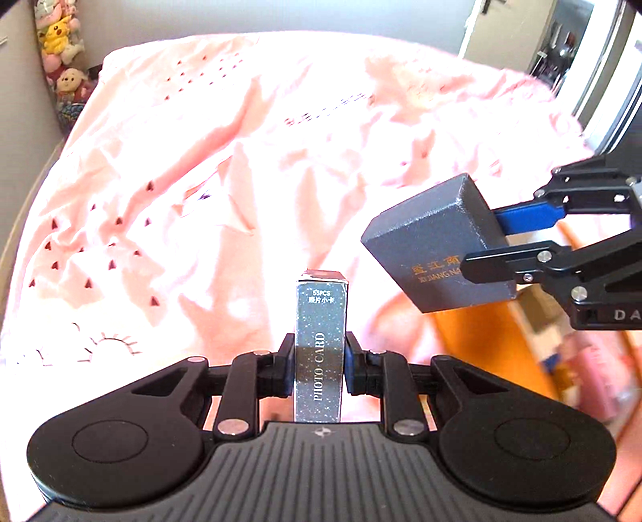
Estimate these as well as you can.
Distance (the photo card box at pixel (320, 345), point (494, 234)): 11.2 cm.
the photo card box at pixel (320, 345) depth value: 13.5 cm.
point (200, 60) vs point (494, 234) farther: Point (200, 60).
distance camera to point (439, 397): 8.3 cm.
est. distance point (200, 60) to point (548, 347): 97.3 cm.
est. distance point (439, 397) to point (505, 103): 111.7 cm.
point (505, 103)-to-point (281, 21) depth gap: 48.7 cm.
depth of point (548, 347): 32.9 cm.
